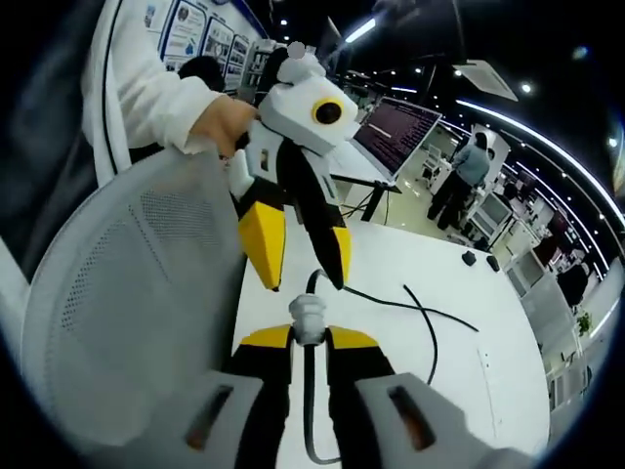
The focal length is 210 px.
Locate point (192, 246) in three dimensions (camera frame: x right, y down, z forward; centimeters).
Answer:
(-16.7, 1.6, 25.2)

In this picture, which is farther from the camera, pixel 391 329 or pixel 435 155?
pixel 435 155

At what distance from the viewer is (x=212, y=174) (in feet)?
0.99

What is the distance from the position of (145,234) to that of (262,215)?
0.16 metres

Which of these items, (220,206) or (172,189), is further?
(220,206)

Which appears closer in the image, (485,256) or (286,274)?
(286,274)

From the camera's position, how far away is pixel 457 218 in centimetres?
283.1

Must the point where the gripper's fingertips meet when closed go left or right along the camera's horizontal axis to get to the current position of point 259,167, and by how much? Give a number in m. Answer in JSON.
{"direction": "left", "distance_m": 0.042}

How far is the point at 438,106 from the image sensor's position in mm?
3933

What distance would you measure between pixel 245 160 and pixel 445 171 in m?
4.38

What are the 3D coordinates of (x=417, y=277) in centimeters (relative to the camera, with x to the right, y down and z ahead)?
(28.2, 11.5, 49.4)

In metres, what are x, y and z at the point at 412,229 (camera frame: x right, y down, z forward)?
(1.242, -0.074, 2.347)

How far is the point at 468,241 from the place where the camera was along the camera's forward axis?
2.37m

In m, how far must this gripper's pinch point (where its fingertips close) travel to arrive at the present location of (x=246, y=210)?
0.09

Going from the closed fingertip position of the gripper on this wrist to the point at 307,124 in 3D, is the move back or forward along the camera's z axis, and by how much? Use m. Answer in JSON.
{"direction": "forward", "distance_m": 0.031}

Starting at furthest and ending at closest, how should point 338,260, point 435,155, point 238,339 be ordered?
point 435,155
point 238,339
point 338,260

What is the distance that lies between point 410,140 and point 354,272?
1.264ft

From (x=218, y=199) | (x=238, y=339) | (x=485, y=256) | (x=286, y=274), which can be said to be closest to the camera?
(x=238, y=339)

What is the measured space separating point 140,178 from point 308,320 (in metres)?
0.22

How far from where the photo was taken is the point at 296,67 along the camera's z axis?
12.8 centimetres

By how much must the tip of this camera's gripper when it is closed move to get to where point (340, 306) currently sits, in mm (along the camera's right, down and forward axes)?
(48, 73, 245)

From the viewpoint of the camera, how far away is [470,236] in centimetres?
251.2

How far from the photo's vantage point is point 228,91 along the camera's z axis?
8.674 ft

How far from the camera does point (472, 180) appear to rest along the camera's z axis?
191.0 centimetres

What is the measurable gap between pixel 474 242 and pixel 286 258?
3.01 metres

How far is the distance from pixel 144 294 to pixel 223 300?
0.16 m

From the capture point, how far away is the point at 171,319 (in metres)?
0.19
